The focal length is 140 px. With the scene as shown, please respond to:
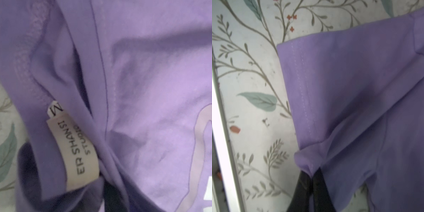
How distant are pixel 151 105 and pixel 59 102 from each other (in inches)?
2.30

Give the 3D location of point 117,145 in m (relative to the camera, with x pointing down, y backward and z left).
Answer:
(0.024, -0.097, -0.007)

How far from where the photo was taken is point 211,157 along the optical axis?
0.128 m

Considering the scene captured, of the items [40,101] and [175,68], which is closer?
[40,101]

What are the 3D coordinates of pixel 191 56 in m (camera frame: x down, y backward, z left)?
(-0.030, -0.099, -0.054)

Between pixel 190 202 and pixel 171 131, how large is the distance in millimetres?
66

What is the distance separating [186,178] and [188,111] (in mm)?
52

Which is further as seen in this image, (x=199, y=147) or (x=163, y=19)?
(x=199, y=147)

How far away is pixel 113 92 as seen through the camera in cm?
8.8

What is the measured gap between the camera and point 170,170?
0.114 metres

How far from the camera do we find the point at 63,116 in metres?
0.079

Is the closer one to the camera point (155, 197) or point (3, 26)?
point (3, 26)

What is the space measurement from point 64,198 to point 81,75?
0.063 m

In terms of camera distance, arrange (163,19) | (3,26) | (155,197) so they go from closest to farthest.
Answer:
(3,26) < (163,19) < (155,197)

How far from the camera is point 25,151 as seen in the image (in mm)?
77

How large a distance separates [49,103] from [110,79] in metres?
0.037

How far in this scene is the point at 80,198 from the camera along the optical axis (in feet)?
0.253

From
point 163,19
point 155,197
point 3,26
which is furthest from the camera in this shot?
point 155,197

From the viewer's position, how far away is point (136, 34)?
0.087 meters

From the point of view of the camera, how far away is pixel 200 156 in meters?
0.124

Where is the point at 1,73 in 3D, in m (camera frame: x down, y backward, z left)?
(-0.015, -0.068, 0.053)

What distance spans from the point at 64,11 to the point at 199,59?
8.9 centimetres

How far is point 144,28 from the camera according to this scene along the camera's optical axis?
3.47 inches
